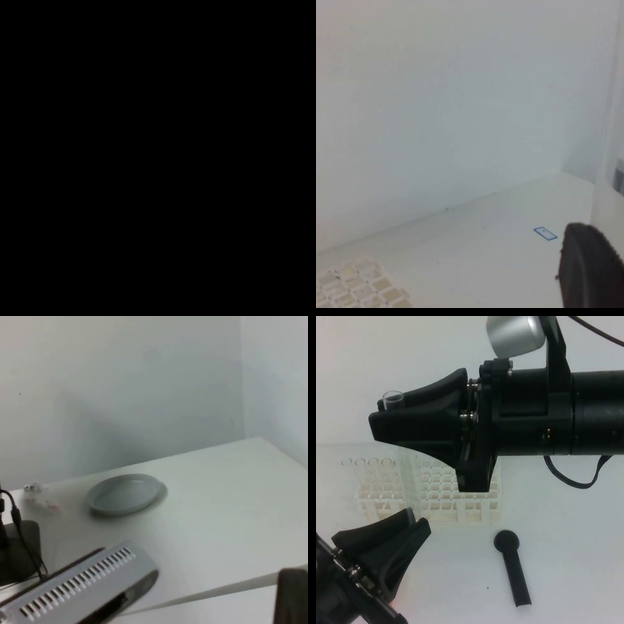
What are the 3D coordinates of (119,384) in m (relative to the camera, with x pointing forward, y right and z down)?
(1.078, -0.085, -0.211)

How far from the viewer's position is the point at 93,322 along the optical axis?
994mm

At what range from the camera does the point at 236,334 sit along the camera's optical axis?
1.087 m

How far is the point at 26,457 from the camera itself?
3.616 feet

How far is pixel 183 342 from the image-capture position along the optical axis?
1.069 meters

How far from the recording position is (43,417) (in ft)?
3.500

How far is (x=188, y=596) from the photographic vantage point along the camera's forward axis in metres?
0.632

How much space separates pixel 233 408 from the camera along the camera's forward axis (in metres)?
1.175

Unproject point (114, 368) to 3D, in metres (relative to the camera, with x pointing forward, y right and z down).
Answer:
(1.058, -0.095, -0.247)

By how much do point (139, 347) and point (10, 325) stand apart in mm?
291

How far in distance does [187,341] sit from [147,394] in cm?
16.4

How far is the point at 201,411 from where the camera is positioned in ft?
3.808

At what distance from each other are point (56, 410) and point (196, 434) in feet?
1.234

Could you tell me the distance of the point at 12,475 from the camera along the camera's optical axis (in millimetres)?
1118

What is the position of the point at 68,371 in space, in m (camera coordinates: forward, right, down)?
(1.033, -0.202, -0.233)

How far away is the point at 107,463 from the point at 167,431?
0.182 metres

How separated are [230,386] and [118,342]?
0.318 metres

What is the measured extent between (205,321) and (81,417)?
38.3 centimetres
